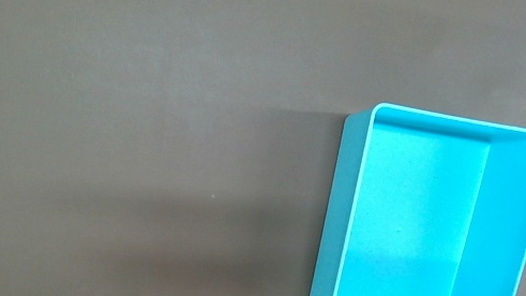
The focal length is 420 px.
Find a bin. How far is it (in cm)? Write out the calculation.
Position in the image: (330, 236)
Edge pixels: (324, 222), (524, 263)
Size in pixels = sqrt((524 - 324)**2 + (263 - 222)**2) = 204 px
True size ~ 24.9 cm
Distance from the camera = focal length * true size / size in pixels = 420 * 24.9 / 204 = 51.3 cm
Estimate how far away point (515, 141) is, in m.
0.538
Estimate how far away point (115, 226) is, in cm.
55.8
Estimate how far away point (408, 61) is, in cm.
55.4
